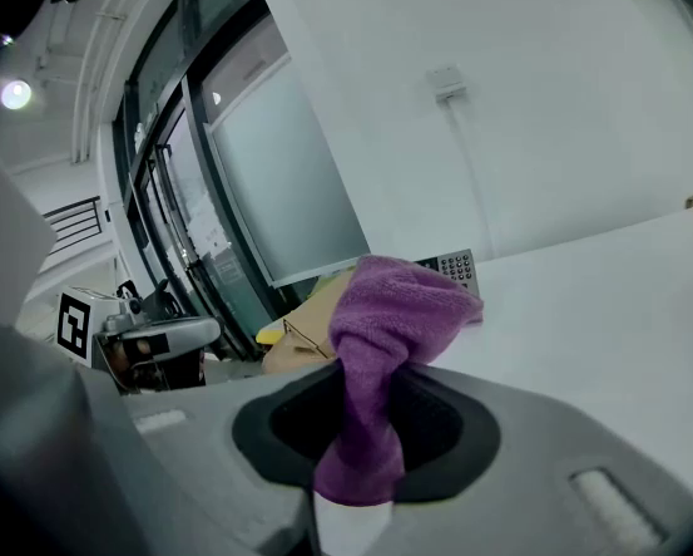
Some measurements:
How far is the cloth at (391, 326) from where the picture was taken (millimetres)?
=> 90mm
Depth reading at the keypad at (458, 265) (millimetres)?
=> 302mm
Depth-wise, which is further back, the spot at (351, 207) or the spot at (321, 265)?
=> the spot at (321, 265)
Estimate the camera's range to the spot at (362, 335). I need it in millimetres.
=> 94mm
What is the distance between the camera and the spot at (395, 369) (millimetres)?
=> 91mm
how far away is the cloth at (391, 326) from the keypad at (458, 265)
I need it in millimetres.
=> 279mm
